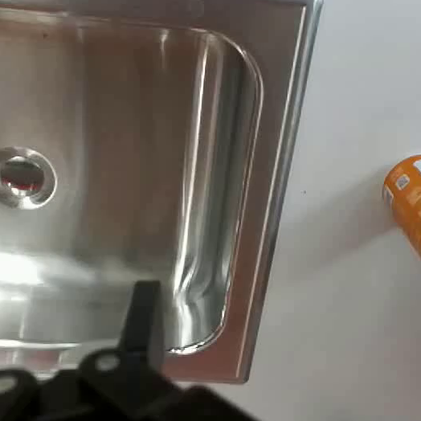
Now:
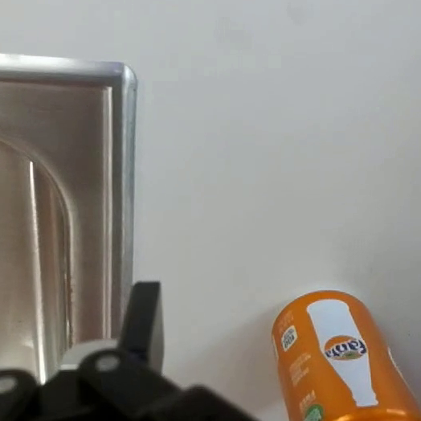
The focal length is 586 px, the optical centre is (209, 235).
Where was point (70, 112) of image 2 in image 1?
[276, 24]
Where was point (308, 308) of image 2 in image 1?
[415, 163]
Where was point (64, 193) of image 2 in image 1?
[261, 79]
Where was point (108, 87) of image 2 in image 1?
[303, 7]
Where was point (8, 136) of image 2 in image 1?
[230, 37]
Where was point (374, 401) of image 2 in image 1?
out of view
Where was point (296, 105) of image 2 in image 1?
out of view
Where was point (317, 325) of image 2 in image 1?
out of view
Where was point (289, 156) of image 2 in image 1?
[412, 57]
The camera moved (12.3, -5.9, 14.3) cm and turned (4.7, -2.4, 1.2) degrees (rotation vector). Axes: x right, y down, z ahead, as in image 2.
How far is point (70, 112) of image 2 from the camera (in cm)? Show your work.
Same point in image 1: (276, 24)
Lens distortion: small
Without the rotation = (276, 24) rotated by (-4.7, 2.4, -1.2) degrees = (295, 74)
Disparity in x = 295 - 70 = 225 px
Pixels from centre = 295 - 209 = 86 px
Depth = (focal length * move right - pixels from centre * move ahead) / disparity = (586 * 12.3 - 86 * 14.3) / 225 = (7207.8 - 1229.8) / 225 = 5978 / 225 = 26.6 cm
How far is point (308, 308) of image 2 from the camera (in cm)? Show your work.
Same point in image 1: (415, 163)
Lens distortion: small
Without the rotation = (415, 163) rotated by (-4.7, 2.4, -1.2) degrees = (440, 206)
Disparity in x = 440 - 308 = 132 px
Pixels from centre = 440 - 209 = 231 px
Depth = (focal length * move right - pixels from centre * move ahead) / disparity = (586 * 12.3 - 231 * 14.3) / 132 = (7207.8 - 3303.3) / 132 = 3904.5 / 132 = 29.6 cm
